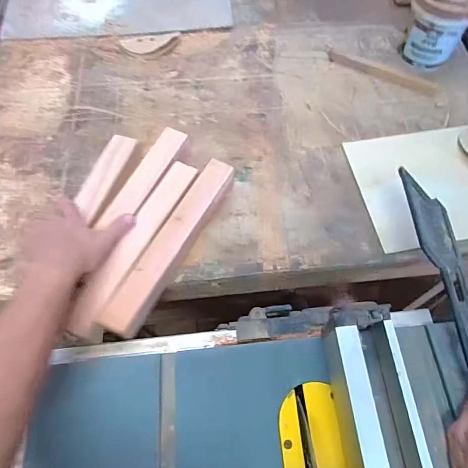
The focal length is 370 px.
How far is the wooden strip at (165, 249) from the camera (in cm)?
54.7
